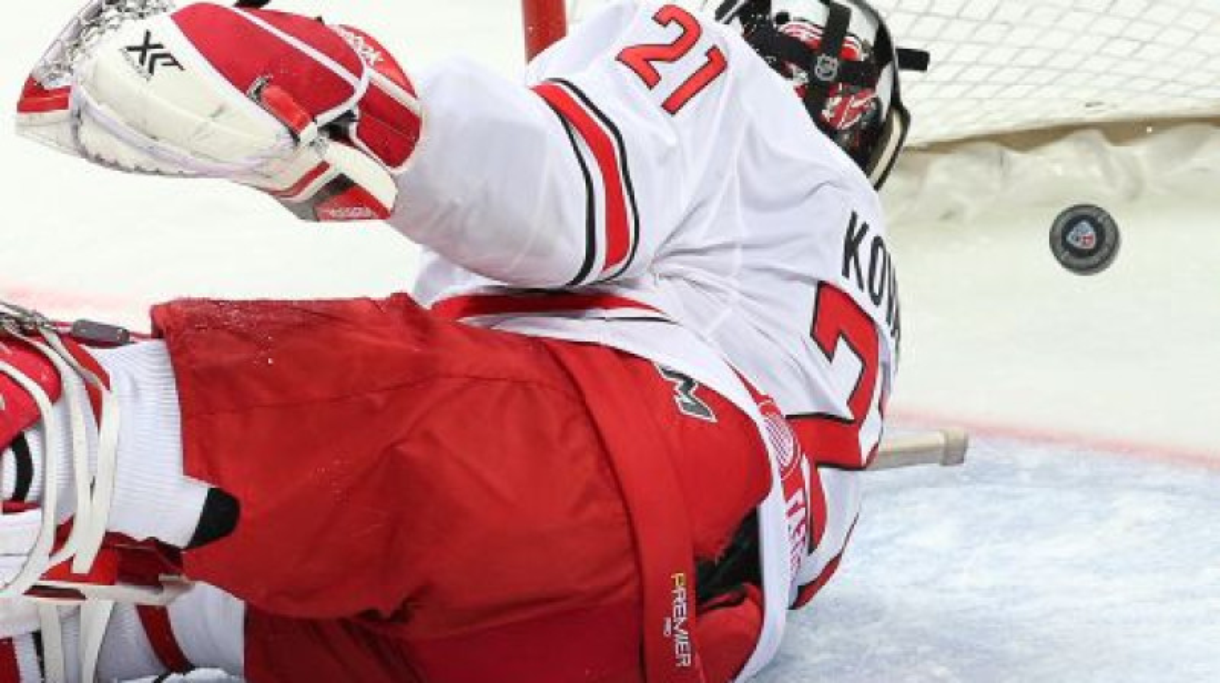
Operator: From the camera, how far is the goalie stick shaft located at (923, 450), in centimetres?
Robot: 312.3 cm
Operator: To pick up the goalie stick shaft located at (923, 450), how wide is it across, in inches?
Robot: 1.3 in
